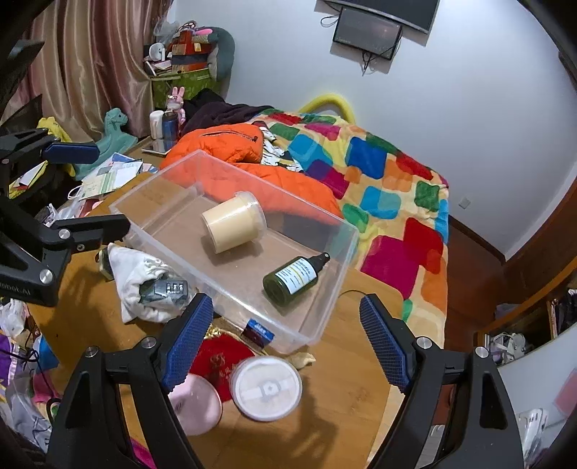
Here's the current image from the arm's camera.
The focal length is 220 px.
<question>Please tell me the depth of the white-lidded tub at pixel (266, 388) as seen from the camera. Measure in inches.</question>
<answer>6.4 inches.</answer>
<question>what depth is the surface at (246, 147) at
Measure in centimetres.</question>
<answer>42.3 centimetres.</answer>
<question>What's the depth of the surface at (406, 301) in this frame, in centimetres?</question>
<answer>44.3 centimetres.</answer>
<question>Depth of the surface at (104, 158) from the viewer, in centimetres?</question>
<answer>118.6 centimetres.</answer>
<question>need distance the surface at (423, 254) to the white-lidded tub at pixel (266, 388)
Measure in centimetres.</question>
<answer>52.7 centimetres.</answer>
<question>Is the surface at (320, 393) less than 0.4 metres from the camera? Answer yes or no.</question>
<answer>Yes.</answer>
